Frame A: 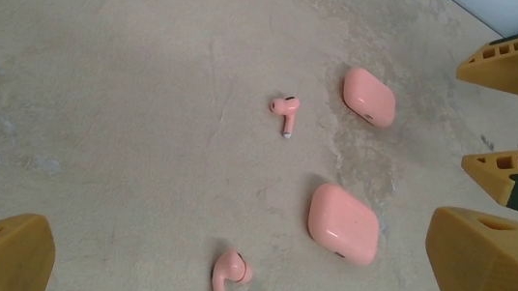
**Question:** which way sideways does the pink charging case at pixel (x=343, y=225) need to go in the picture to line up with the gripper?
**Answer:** left

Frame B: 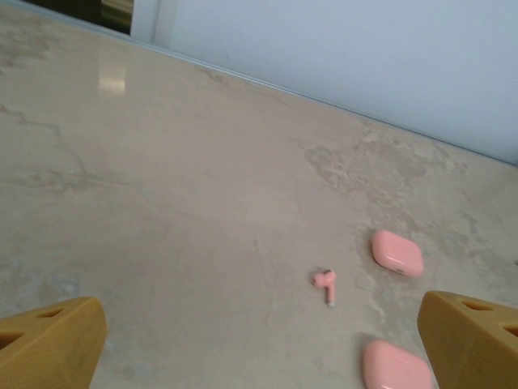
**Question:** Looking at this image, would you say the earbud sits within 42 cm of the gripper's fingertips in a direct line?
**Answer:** yes

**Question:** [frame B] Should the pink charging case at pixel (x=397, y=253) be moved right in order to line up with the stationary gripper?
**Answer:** no

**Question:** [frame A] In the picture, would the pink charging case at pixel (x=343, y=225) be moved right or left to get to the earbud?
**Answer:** left

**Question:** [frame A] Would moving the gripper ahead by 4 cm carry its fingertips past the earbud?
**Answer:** no

